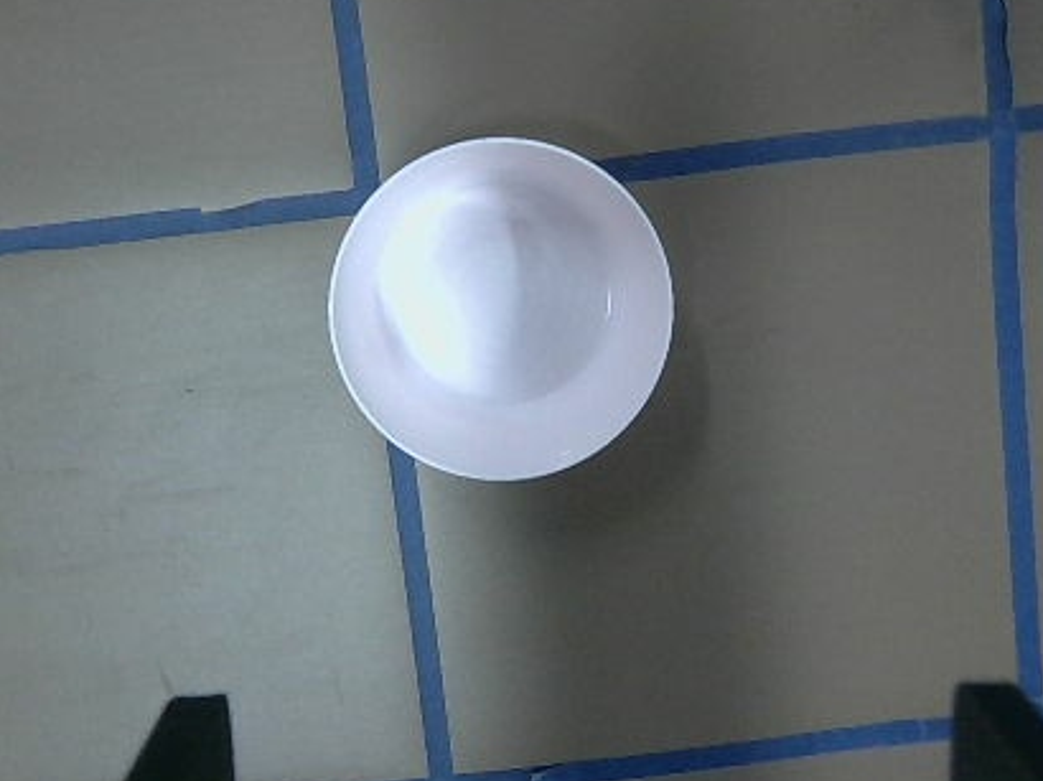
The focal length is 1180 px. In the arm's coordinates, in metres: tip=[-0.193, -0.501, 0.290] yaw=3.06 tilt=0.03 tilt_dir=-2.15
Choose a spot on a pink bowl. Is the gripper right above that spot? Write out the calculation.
Pink bowl: pixel (502, 306)
Where the gripper would land: (522, 372)
Error right in the picture ≈ -0.007 m
Error up in the picture ≈ 0.026 m
Picture right, in the arm's axes = (cos(yaw), sin(yaw)) = (cos(3.06), sin(3.06)) = (-0.997, 0.082)
Picture up, in the arm's axes = (-sin(yaw), cos(yaw)) = (-0.082, -0.997)
Move = error right × picture right + error up × picture up = -0.007 × (-0.997, 0.082) + 0.026 × (-0.082, -0.997) = (0.005, -0.026) m
New position = tip + move = (-0.193, -0.501) + (0.005, -0.026) = (-0.188, -0.527) m
Distance to move = √(0.005² + (-0.026)²) = 0.026 m
Lined up (within 0.02 m)? 0.026 ≥ 0.02, so no
